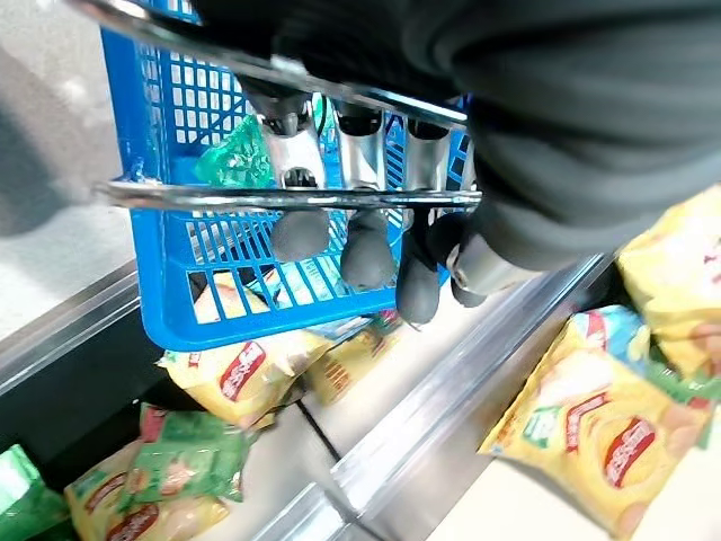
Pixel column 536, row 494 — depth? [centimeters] 46.5 centimeters
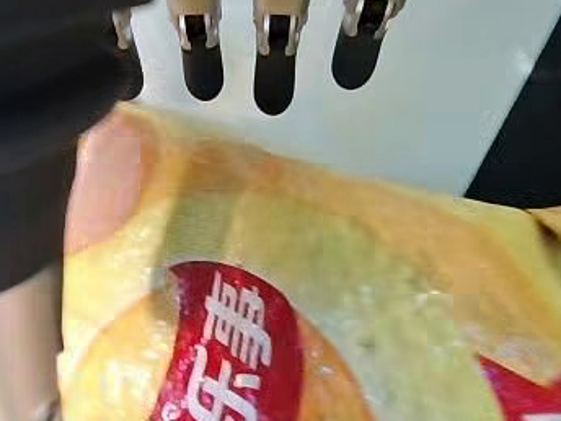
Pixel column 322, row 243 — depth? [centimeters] 13.7 centimeters
